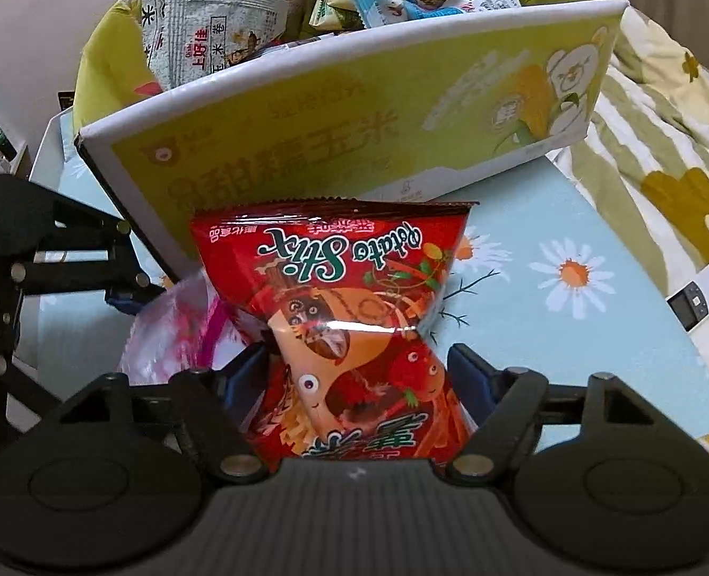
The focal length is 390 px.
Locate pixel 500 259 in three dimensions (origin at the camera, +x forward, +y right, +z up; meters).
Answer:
(0.215, 0.083, 0.015)

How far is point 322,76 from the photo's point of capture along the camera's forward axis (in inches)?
5.03

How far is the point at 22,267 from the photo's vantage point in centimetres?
11.7

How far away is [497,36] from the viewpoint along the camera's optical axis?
0.442 ft

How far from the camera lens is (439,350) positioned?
7.60 inches

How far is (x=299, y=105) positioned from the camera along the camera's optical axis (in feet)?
0.445

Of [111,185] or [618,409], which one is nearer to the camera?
[618,409]

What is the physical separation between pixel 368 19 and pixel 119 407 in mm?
198

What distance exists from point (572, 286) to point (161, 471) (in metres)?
0.217

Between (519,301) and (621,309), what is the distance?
0.066 metres

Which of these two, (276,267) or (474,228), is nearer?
(276,267)

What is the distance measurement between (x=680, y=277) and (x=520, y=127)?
36.7 cm

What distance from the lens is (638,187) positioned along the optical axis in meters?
0.461

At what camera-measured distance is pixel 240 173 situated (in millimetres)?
153

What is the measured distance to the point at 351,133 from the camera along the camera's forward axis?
0.157 m

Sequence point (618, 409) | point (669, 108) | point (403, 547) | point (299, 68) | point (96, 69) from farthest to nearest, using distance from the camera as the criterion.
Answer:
point (669, 108), point (96, 69), point (299, 68), point (618, 409), point (403, 547)

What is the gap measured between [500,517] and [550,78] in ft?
0.669

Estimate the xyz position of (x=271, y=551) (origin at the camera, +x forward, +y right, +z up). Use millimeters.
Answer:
(40, -10, -33)

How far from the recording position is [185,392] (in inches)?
3.54

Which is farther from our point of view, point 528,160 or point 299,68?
point 528,160

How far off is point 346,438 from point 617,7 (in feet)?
0.801

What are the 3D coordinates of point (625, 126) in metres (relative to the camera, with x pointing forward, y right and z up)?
(0.534, 0.481, 0.274)

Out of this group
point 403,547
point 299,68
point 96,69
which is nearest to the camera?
point 403,547
